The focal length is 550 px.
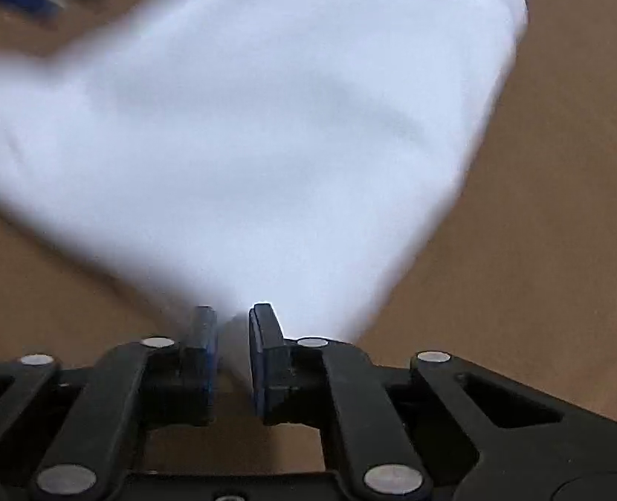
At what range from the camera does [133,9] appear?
0.424 metres

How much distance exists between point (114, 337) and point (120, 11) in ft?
1.060

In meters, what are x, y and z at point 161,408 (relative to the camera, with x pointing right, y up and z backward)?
(-0.025, -0.029, -0.095)

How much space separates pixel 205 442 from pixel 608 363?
6.52 inches

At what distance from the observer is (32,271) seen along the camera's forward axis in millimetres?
238

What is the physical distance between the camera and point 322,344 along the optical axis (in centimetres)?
10.4

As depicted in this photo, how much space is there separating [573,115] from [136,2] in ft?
1.186

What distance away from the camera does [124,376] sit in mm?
85

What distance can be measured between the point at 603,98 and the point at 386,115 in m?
0.218

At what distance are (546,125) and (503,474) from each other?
0.971ft

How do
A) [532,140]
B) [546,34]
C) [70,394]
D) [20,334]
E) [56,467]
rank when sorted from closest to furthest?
[56,467] → [70,394] → [20,334] → [532,140] → [546,34]

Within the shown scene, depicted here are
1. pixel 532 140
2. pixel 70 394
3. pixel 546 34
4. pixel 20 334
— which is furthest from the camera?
pixel 546 34

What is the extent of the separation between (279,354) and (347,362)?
1.5cm

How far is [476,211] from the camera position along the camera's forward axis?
266 mm

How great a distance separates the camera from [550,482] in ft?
0.195

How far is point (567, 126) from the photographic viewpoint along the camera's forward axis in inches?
12.36

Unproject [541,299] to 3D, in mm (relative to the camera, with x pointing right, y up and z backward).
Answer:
(103, -23, -231)

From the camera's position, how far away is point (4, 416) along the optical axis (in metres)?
0.068

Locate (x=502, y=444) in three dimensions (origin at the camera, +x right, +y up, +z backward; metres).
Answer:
(0.026, -0.026, -0.068)

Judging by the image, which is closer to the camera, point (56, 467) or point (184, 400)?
point (56, 467)

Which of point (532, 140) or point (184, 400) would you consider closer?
point (184, 400)

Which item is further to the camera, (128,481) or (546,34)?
(546,34)

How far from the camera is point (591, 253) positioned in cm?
24.8
